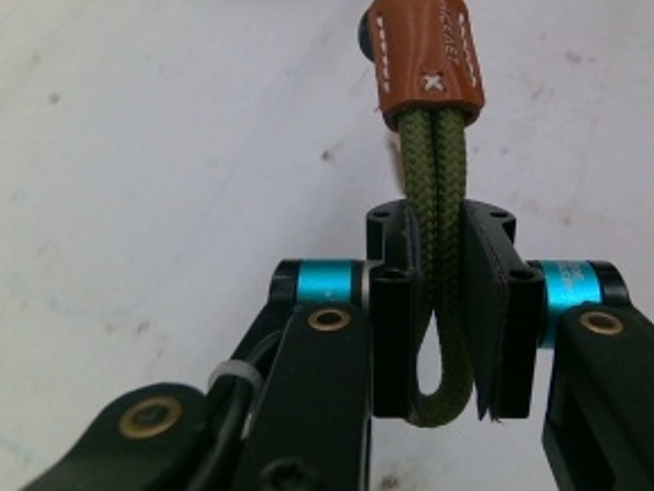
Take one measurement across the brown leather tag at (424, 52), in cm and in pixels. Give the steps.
Actual size ≈ 2.0 cm
Edges: (373, 60), (472, 45)
Size in pixels = √((472 − 373)² + (60 − 45)²) = 100 px
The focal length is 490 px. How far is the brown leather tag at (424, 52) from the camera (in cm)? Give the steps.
Distance from the camera = focal length × actual size / size in pixels = 490 × 2.0 / 100 = 9.8 cm
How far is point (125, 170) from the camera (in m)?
0.25
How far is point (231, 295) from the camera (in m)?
0.22
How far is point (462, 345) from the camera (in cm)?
9.5
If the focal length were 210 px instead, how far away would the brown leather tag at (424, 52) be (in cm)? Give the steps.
Distance from the camera = focal length × actual size / size in pixels = 210 × 2.0 / 100 = 4.2 cm
